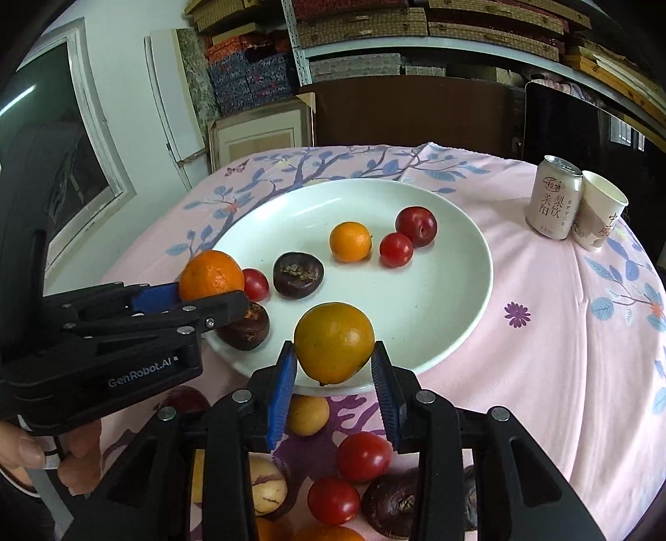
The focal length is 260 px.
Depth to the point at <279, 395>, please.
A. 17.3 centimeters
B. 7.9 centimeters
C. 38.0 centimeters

B. 7.9 centimeters

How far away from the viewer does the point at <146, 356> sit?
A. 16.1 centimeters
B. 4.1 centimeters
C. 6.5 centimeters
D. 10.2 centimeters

C. 6.5 centimeters

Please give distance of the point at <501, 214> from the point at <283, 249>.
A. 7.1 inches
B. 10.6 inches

B. 10.6 inches

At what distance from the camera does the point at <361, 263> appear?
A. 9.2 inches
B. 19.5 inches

A. 9.2 inches

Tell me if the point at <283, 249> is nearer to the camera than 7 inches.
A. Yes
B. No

B. No

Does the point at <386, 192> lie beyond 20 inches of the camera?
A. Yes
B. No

B. No

